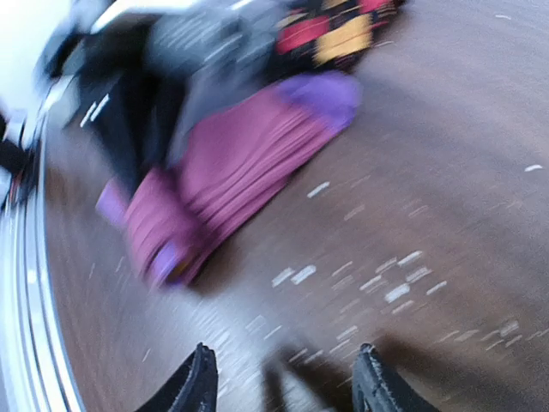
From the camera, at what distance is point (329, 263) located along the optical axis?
0.394 feet

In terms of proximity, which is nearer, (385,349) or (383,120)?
(385,349)

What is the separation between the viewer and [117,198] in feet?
0.56

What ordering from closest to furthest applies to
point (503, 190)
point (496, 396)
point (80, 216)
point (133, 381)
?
1. point (496, 396)
2. point (503, 190)
3. point (133, 381)
4. point (80, 216)

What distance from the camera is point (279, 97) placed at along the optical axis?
15.9cm

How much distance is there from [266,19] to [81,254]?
0.22 metres

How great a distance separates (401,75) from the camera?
0.508 feet

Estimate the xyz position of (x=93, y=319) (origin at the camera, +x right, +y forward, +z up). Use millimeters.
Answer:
(-124, 157, -77)

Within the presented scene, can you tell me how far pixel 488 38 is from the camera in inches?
5.66

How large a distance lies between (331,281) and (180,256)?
0.07m

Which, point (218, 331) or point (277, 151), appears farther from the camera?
point (277, 151)

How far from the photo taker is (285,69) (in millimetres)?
188

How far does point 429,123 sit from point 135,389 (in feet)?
0.69

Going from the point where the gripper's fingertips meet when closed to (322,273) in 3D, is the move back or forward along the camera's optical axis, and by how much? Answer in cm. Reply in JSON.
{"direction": "forward", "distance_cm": 2.7}

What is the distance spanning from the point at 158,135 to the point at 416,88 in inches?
5.83

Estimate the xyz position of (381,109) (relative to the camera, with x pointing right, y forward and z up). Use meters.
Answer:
(0.057, 0.148, 0.052)

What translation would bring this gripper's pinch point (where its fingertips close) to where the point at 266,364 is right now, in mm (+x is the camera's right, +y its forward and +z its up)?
(-7, 17, -12)

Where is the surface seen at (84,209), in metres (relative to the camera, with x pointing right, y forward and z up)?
(-0.174, 0.221, -0.004)

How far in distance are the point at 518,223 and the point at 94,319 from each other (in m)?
0.24

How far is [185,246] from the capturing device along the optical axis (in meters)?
0.12

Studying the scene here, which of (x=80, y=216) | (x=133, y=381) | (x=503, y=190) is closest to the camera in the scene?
(x=503, y=190)

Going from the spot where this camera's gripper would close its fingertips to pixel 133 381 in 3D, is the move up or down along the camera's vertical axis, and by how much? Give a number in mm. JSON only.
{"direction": "down", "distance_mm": 43}

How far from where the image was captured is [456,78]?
138 millimetres

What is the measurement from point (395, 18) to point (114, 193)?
247 millimetres

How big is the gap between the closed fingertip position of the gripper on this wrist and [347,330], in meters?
0.03

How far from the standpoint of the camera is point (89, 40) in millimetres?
99

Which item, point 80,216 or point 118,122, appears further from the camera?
point 80,216
